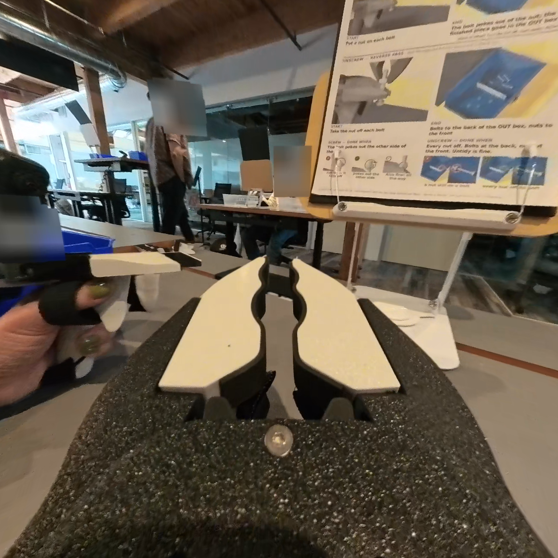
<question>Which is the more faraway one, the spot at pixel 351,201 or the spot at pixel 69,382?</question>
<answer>spot at pixel 351,201</answer>
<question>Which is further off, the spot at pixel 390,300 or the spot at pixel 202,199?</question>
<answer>spot at pixel 202,199</answer>
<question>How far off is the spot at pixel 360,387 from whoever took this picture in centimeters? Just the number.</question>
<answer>6.2</answer>
